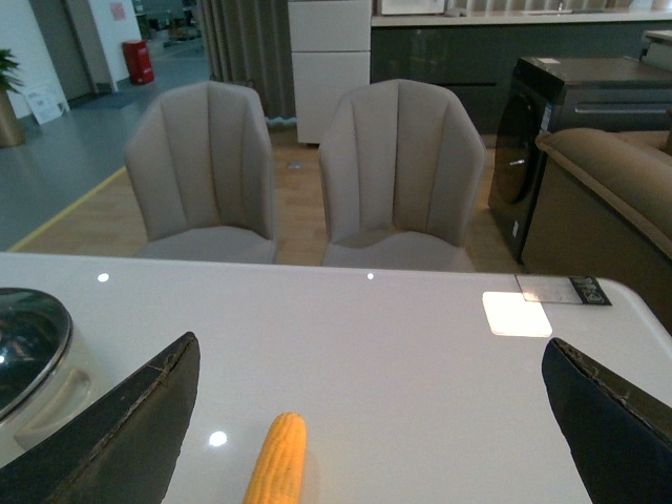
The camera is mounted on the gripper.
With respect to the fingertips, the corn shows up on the left side of the frame.
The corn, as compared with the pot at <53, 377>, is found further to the right in the image.
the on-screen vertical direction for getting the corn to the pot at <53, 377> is up
